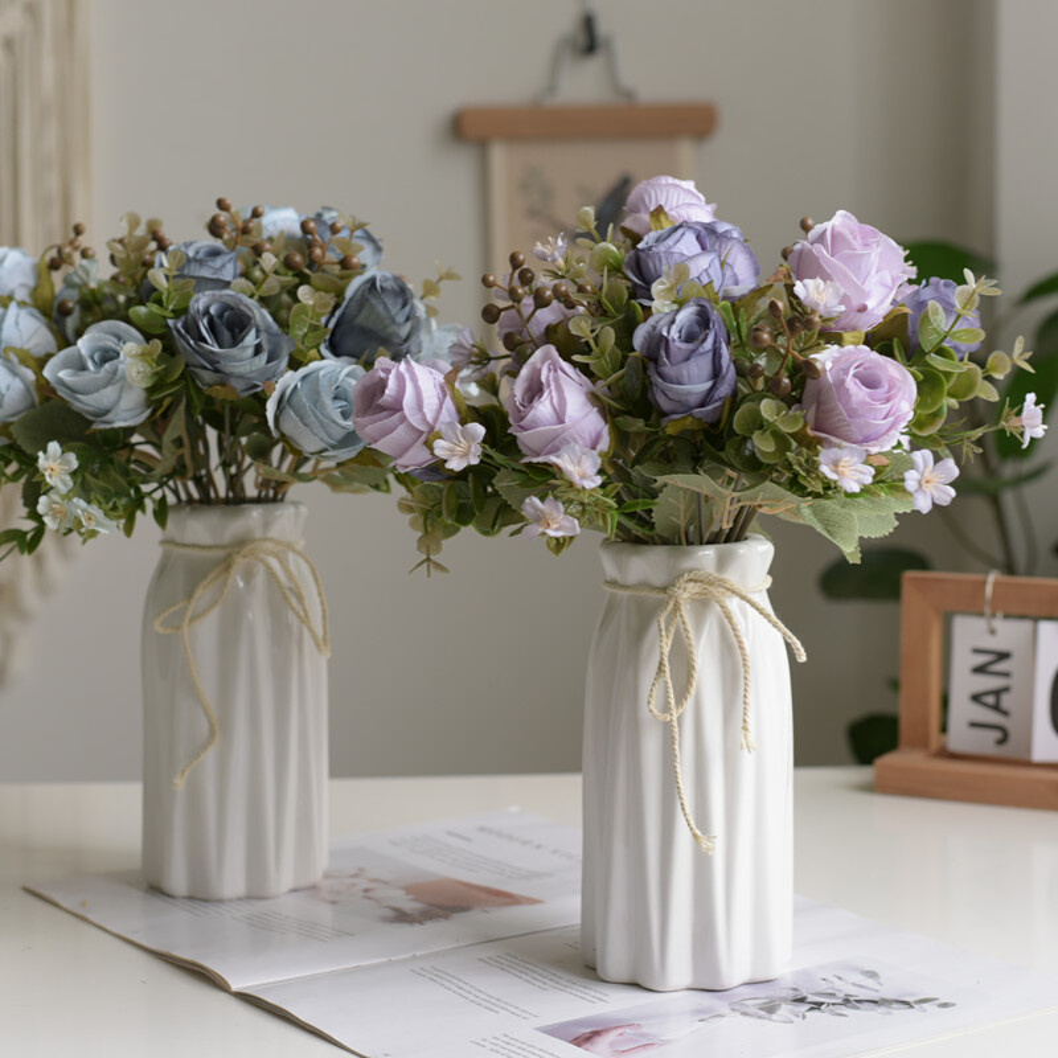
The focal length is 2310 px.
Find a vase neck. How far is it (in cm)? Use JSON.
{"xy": [685, 561], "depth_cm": 101.2}
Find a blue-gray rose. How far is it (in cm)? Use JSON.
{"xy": [697, 254], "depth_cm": 97.7}
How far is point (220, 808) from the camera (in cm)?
115.9
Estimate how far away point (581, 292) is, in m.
1.002
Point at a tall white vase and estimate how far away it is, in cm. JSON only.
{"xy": [725, 783], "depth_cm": 101.2}
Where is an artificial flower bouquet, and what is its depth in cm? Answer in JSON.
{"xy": [697, 388], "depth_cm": 94.5}
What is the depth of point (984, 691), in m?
1.396
